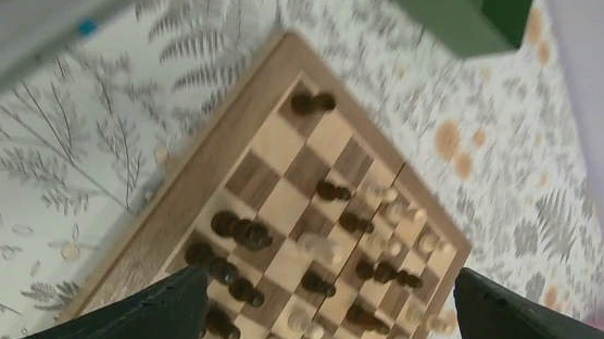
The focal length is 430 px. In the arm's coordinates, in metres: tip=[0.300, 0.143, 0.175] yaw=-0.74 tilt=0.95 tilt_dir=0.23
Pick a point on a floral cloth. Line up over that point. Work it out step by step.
Floral cloth: at (82, 139)
Where the gripper would land: (189, 225)
Offset right in the picture: about -0.052 m
Offset up in the picture: about 0.050 m
Picture right, in the arm's axes = (cos(yaw), sin(yaw)) = (cos(-0.74), sin(-0.74)) = (0.738, -0.674)
Picture up, in the arm's axes = (-sin(yaw), cos(yaw)) = (0.674, 0.738)
Move = offset right * picture right + offset up * picture up = -0.052 * (0.738, -0.674) + 0.050 * (0.674, 0.738) = (-0.005, 0.072) m
New position = tip + move = (0.300, 0.143) + (-0.005, 0.072) = (0.295, 0.215) m
Length of the move = sqrt((-0.005)^2 + 0.072^2) = 0.072 m
Lined up to begin with (within 0.02 m)? 0.072 >= 0.02, so no
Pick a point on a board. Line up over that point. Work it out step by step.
Board: at (260, 158)
Where the gripper would land: (189, 225)
Offset right in the picture: about 0.047 m
Offset up in the picture: about 0.042 m
Picture right, in the arm's axes = (cos(yaw), sin(yaw)) = (cos(-0.74), sin(-0.74)) = (0.738, -0.674)
Picture up, in the arm's axes = (-sin(yaw), cos(yaw)) = (0.674, 0.738)
Move = offset right * picture right + offset up * picture up = 0.047 * (0.738, -0.674) + 0.042 * (0.674, 0.738) = (0.063, -0.001) m
New position = tip + move = (0.300, 0.143) + (0.063, -0.001) = (0.363, 0.142) m
Length of the move = sqrt(0.063^2 + (-0.001)^2) = 0.063 m
Lined up to begin with (within 0.02 m)? 0.063 >= 0.02, so no
